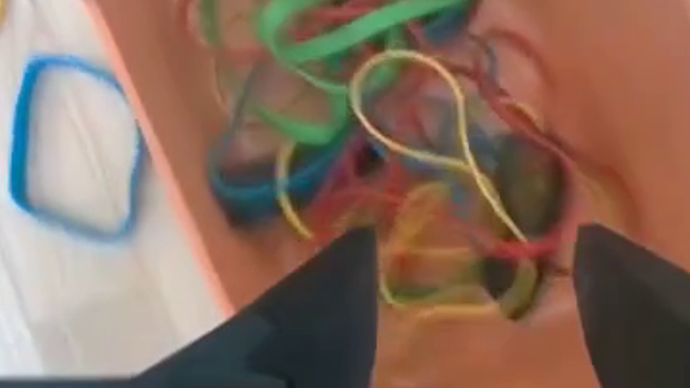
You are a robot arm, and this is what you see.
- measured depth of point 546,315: 21.4 cm
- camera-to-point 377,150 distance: 19.8 cm
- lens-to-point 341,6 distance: 18.8 cm
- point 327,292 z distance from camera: 8.1 cm
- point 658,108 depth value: 17.2 cm
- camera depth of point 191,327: 22.7 cm
